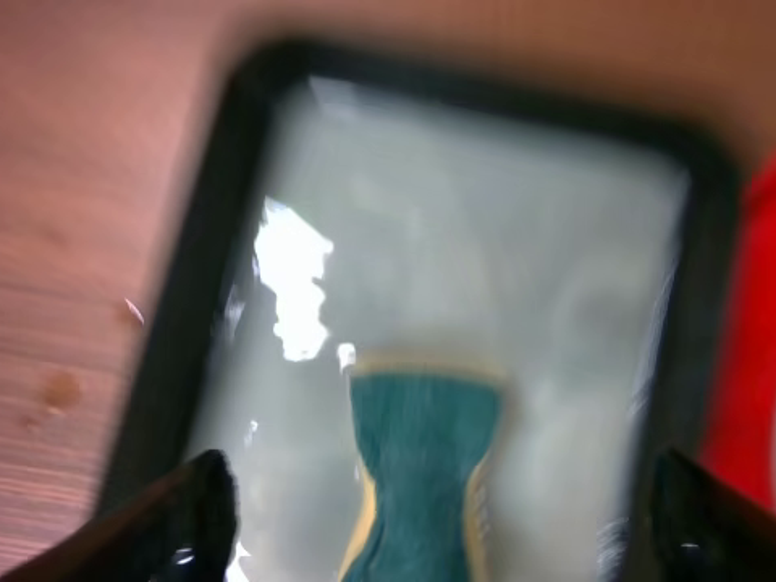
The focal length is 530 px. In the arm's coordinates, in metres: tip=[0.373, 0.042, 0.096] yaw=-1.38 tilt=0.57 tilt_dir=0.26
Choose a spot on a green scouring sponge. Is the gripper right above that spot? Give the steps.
Green scouring sponge: pixel (425, 404)
Where the gripper would land: (451, 419)
Offset right in the picture ~ -0.008 m
Offset up in the picture ~ 0.005 m
Picture right, in the arm's axes = (cos(yaw), sin(yaw)) = (cos(-1.38), sin(-1.38)) = (0.190, -0.982)
Picture up, in the arm's axes = (-sin(yaw), cos(yaw)) = (0.982, 0.190)
Move = offset right * picture right + offset up * picture up = -0.008 * (0.190, -0.982) + 0.005 * (0.982, 0.190) = (0.003, 0.009) m
New position = tip + move = (0.373, 0.042) + (0.003, 0.009) = (0.376, 0.051) m
Distance to move = sqrt(0.003**2 + 0.009**2) = 0.009 m
Lined up (within 0.02 m)? 0.009 < 0.02, so yes
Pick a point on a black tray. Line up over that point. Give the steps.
Black tray: pixel (282, 63)
Where the gripper would land: (451, 419)
Offset right in the picture ~ -0.066 m
Offset up in the picture ~ 0.133 m
Picture right, in the arm's axes = (cos(yaw), sin(yaw)) = (cos(-1.38), sin(-1.38)) = (0.190, -0.982)
Picture up, in the arm's axes = (-sin(yaw), cos(yaw)) = (0.982, 0.190)
Move = offset right * picture right + offset up * picture up = -0.066 * (0.190, -0.982) + 0.133 * (0.982, 0.190) = (0.118, 0.090) m
New position = tip + move = (0.373, 0.042) + (0.118, 0.090) = (0.491, 0.132) m
Distance to move = sqrt(0.118**2 + 0.090**2) = 0.148 m
Lined up before moving (within 0.02 m)? 0.148 >= 0.02, so no
